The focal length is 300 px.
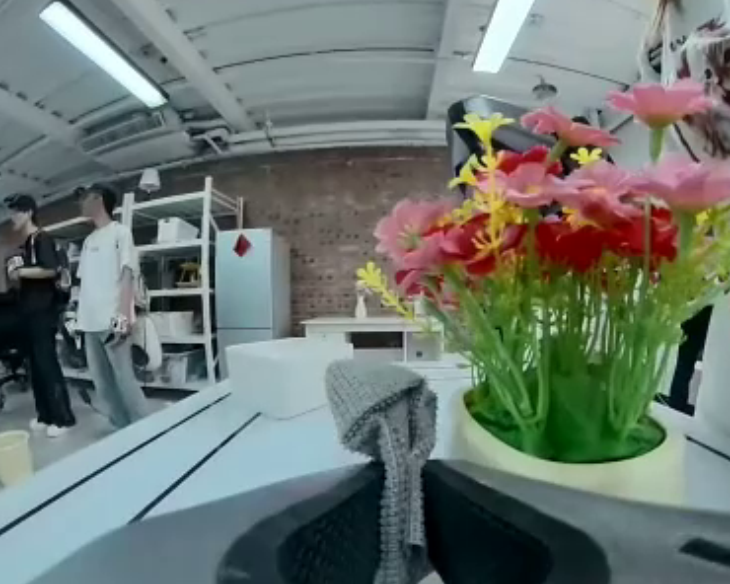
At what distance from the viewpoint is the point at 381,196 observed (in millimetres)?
3116

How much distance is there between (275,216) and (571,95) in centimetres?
332.5

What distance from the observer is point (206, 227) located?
255.2cm

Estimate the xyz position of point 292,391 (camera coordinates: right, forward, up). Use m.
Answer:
(-0.087, 0.341, -0.117)

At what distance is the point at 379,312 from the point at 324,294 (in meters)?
0.611

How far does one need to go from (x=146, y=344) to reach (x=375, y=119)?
3.136 m

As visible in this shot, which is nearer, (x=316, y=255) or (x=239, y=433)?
(x=239, y=433)

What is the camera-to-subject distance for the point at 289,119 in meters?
3.187

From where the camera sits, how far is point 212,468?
21.5 centimetres

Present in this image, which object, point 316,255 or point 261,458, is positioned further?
point 316,255

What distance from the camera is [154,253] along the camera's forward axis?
2889 millimetres

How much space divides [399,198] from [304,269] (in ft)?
4.104

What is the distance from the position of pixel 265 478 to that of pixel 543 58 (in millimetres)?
3171

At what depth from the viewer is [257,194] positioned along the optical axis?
10.572 ft

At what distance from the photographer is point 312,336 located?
2532 millimetres

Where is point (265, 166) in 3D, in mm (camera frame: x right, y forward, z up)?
(-1127, 3215, 1406)

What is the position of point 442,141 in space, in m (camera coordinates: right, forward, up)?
(0.785, 2.913, 1.603)

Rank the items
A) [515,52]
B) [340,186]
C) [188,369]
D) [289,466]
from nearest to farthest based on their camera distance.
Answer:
[289,466] < [515,52] < [188,369] < [340,186]

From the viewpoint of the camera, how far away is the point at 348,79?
254.8 cm

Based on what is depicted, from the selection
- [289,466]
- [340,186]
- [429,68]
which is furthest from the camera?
[340,186]

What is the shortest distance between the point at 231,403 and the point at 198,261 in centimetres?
324.1

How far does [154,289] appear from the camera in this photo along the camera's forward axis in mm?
3209

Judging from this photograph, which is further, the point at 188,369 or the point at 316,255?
the point at 316,255
